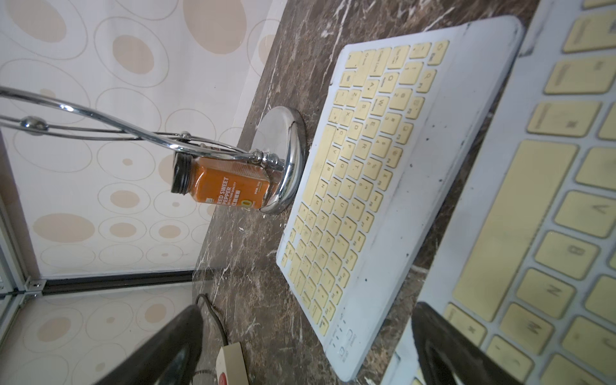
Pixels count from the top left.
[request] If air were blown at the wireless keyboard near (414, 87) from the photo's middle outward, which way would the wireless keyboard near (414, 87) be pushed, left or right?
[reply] right
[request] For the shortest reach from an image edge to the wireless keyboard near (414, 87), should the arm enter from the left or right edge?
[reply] right
